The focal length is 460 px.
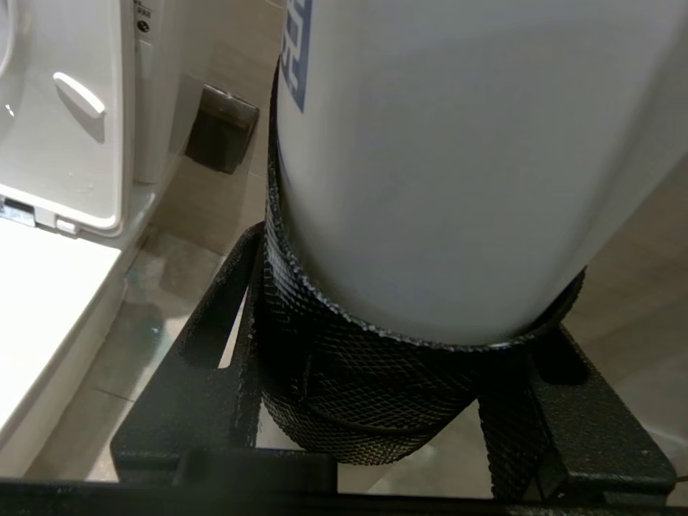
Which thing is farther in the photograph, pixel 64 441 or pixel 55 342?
pixel 64 441

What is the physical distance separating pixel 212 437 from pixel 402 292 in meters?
0.04

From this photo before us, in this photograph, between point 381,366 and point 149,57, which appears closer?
point 381,366

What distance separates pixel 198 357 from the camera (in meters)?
0.08

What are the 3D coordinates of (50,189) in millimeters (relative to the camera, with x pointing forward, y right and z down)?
(439, -292, -68)

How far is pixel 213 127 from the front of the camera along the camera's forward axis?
0.71 meters

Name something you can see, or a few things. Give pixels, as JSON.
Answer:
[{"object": "smooth white bottle", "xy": [473, 158]}]

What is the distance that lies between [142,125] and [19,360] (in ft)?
0.81

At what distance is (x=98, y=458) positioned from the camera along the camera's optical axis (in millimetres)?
725

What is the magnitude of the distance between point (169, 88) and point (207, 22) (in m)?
0.09

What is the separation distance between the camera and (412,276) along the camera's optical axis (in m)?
0.06

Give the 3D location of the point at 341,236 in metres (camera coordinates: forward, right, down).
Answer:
(0.065, -0.001, -0.003)

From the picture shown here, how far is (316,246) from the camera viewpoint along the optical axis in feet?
0.23

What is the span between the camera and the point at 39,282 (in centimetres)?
44.9

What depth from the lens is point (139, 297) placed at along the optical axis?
93.9cm

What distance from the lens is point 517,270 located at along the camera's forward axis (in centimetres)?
6.4

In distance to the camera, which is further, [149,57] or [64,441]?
[64,441]

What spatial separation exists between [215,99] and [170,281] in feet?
1.51
